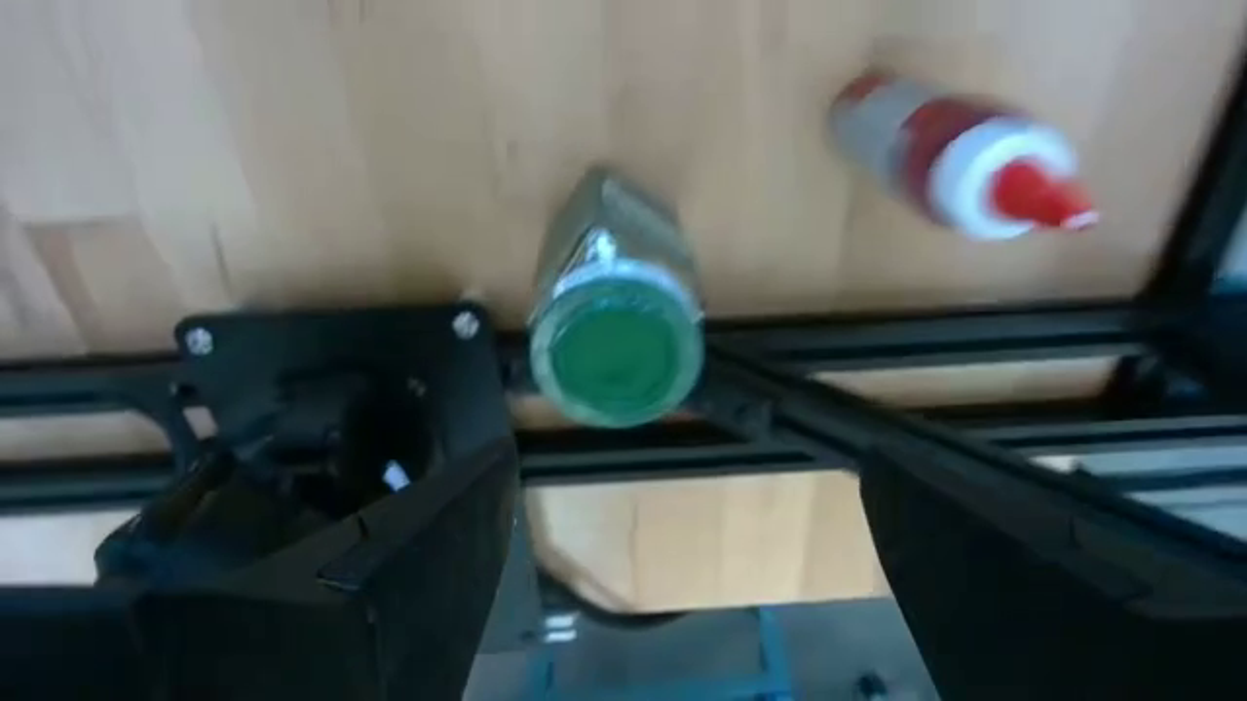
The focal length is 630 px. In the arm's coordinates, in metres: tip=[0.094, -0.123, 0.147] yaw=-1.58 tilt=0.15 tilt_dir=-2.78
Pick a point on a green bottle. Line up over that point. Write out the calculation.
Green bottle: pixel (616, 351)
Where the gripper would land: (656, 323)
Gap right in the picture ≈ -0.011 m
Gap up in the picture ≈ -0.007 m
Picture right, in the arm's axes = (cos(yaw), sin(yaw)) = (cos(-1.58), sin(-1.58)) = (-0.009, -1.000)
Picture up, in the arm's axes = (-sin(yaw), cos(yaw)) = (1.000, -0.009)
Move = gap right × picture right + gap up × picture up = -0.011 × (-0.009, -1.000) + (-0.007) × (1.000, -0.009) = (-0.007, 0.011) m
Goal = tip + move = (0.094, -0.123) + (-0.007, 0.011) = (0.087, -0.112) m
Distance to move = √((-0.007)² + 0.011²) = 0.013 m
Lined up to begin with (within 0.02 m)? 0.013 < 0.02, so yes
